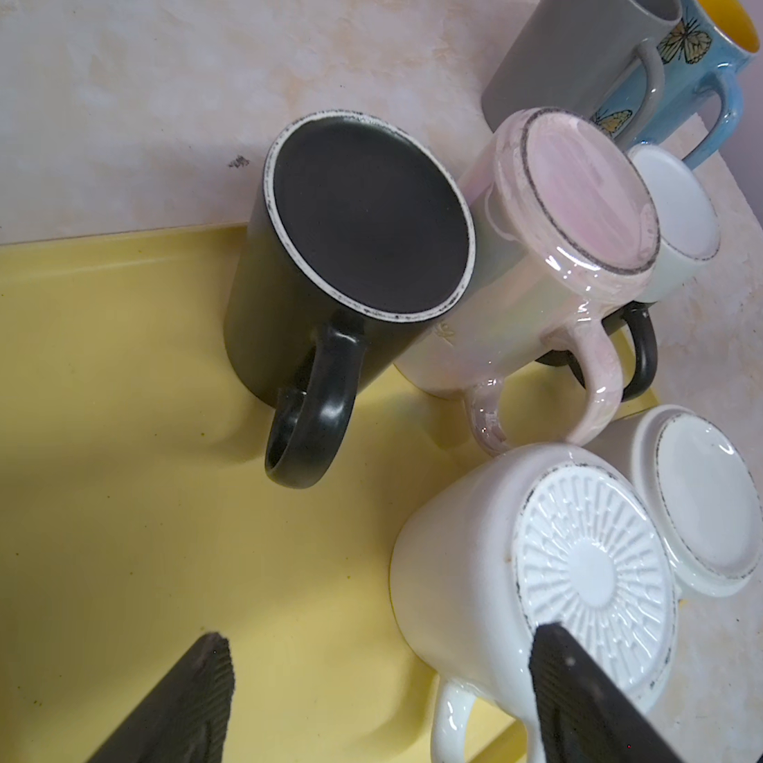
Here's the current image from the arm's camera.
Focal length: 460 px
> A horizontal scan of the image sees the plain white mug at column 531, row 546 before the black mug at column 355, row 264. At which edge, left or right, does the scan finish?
left
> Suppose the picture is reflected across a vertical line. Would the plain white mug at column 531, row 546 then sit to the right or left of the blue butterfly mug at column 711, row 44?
right
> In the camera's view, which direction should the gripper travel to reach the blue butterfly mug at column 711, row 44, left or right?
right
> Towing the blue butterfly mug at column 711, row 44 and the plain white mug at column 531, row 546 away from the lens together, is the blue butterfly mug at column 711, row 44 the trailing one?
no
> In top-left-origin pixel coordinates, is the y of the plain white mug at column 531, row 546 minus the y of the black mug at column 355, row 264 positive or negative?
positive
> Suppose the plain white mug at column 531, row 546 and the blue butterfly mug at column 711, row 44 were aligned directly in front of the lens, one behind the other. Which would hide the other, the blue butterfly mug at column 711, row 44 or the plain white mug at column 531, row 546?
the plain white mug
